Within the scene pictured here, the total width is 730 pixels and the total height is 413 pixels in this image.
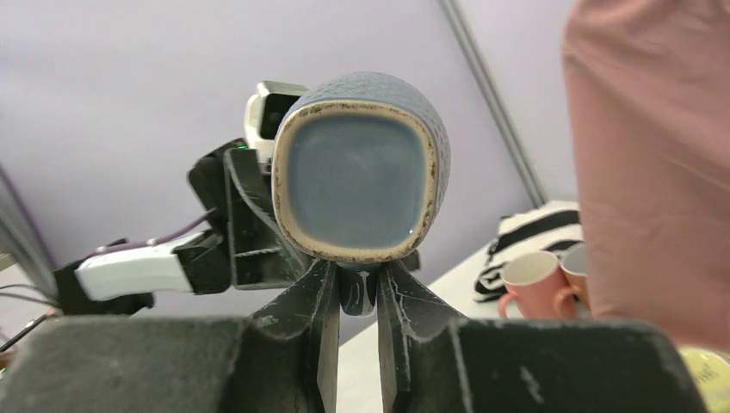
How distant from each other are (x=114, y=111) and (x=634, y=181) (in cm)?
83.3

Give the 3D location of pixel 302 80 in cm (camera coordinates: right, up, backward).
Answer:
(-13.1, 27.5, -80.3)

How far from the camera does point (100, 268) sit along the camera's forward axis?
0.444m

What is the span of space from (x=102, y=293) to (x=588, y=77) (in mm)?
573

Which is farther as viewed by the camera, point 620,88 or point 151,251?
point 151,251

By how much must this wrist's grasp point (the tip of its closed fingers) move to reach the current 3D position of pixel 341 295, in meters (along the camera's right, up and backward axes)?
(-0.005, -0.012, 0.029)

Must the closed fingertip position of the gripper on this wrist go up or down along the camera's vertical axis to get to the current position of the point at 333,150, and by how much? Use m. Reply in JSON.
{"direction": "up", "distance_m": 0.031}

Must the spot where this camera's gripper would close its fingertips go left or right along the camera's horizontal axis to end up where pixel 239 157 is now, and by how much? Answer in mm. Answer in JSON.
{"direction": "left", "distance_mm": 86}

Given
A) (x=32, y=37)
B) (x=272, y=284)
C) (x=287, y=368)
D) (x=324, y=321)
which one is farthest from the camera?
(x=32, y=37)

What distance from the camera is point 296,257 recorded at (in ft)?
0.709

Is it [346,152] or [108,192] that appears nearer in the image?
[346,152]

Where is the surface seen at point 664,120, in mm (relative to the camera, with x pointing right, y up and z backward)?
(234, 68, -286)

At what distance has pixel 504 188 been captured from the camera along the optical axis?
0.960m

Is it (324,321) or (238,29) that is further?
(238,29)

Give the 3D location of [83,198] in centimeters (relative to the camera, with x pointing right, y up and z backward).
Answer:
(-54.1, 1.8, -71.2)

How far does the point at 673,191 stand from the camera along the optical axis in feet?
1.040

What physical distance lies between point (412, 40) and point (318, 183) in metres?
0.865

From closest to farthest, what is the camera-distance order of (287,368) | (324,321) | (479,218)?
(287,368) → (324,321) → (479,218)

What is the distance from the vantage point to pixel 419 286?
0.098 meters

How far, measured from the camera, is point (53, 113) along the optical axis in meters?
0.689

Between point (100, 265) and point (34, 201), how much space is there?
40.0 cm

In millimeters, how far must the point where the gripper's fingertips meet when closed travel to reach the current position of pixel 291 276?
92

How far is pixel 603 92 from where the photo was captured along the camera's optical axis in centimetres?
29.5

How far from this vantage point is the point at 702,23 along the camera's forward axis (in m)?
0.260

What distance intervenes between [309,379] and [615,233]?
0.377 meters

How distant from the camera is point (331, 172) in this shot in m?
0.096

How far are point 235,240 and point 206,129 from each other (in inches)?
23.03
